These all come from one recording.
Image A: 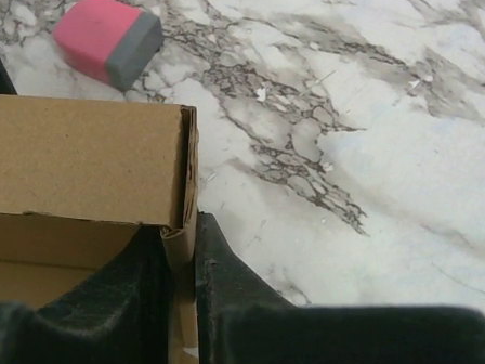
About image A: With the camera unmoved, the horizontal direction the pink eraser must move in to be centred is right.
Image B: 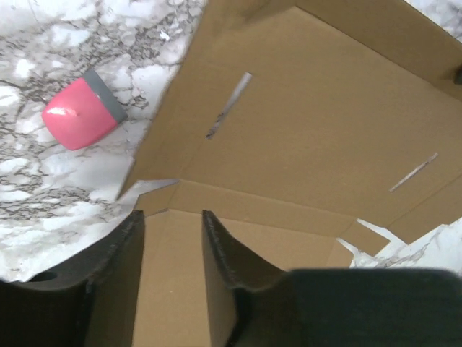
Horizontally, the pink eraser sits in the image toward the left.
